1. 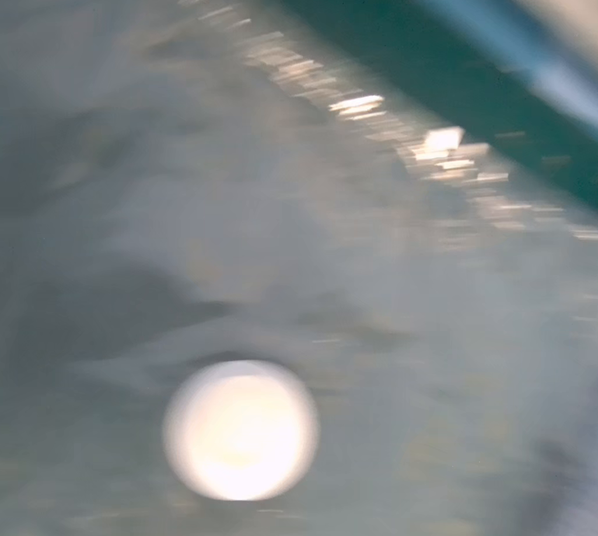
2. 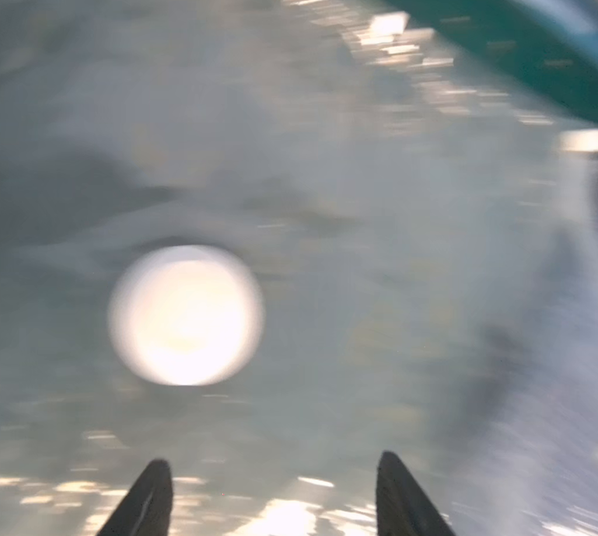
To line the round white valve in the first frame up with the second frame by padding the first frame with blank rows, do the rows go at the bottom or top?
Bottom
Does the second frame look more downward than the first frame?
Yes
